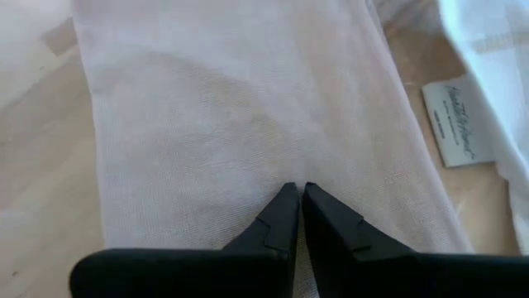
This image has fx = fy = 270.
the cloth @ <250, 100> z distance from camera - 11.5 cm
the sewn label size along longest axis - 4.0 cm
